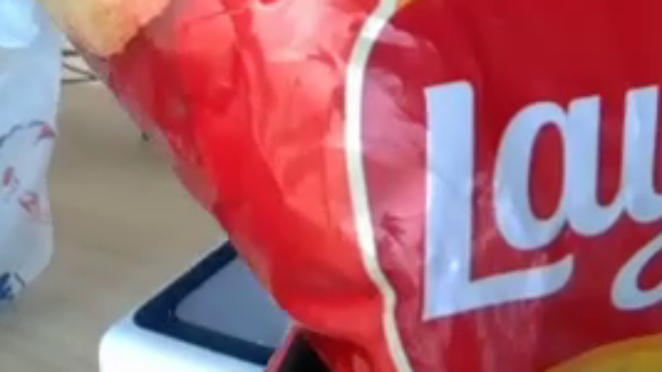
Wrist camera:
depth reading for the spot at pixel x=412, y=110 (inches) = 2.6
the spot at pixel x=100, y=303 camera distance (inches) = 17.4
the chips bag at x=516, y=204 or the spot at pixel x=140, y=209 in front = chips bag at x=516, y=204
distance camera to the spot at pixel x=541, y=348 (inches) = 2.8
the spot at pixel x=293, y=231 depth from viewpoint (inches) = 2.8
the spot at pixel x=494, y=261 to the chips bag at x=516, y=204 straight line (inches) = 0.2
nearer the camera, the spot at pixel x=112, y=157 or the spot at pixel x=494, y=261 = spot at pixel x=494, y=261
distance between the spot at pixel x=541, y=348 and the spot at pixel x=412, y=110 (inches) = 1.0
